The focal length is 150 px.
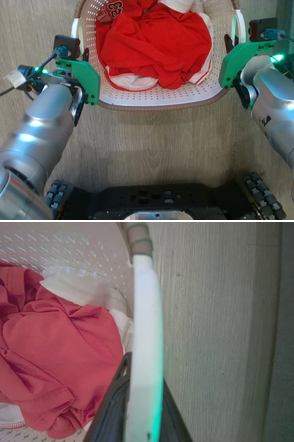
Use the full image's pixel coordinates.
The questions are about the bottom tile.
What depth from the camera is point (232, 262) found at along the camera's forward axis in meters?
0.20

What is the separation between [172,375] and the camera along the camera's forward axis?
212 mm

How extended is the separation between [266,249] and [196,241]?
8.8 cm

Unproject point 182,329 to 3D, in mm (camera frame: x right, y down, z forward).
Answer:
(48, -4, 212)

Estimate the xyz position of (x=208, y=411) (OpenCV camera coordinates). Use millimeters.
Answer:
(83, 107, 208)

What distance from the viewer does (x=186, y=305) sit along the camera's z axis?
21.1 cm

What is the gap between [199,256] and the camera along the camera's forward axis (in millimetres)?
210

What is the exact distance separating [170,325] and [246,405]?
0.475ft

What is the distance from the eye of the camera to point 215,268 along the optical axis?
8.18 inches

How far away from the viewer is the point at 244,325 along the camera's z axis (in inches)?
8.10

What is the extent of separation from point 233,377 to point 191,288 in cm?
13.1

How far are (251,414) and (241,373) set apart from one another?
0.06 metres

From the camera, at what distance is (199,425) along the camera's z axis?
208mm

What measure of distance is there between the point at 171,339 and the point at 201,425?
0.12 meters

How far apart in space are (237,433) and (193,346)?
0.424 ft

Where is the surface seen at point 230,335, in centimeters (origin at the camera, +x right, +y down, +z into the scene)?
(11.1, 0.4, 20.7)

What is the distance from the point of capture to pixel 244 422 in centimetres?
20.3

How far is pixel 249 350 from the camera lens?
0.21 meters
